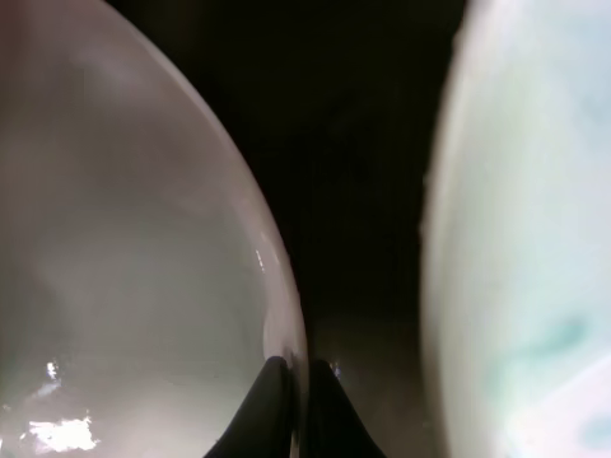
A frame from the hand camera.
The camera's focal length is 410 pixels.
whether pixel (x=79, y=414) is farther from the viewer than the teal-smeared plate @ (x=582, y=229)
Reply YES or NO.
YES
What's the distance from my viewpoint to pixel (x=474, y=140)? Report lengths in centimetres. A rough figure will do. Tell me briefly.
The range from the camera to pixel (x=474, y=140) is 9 cm.
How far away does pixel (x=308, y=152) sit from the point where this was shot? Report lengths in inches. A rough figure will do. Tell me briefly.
From the viewpoint of this photo, pixel (x=308, y=152) is 4 in away.
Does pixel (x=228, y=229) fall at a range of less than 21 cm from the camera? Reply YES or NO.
YES
